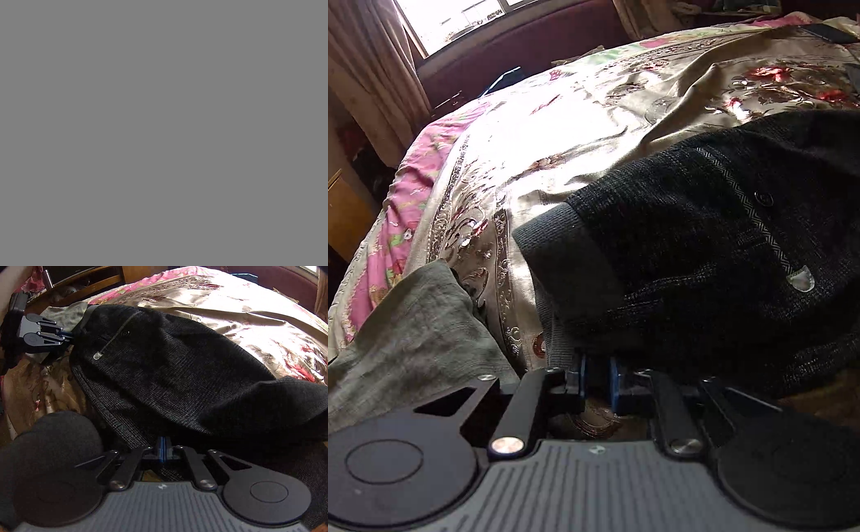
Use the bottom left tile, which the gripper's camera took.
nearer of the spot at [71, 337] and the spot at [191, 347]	The spot at [191, 347].
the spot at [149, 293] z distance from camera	45cm.
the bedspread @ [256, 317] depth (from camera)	32cm.
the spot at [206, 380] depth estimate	19cm.
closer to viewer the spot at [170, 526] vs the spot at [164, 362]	The spot at [170, 526].
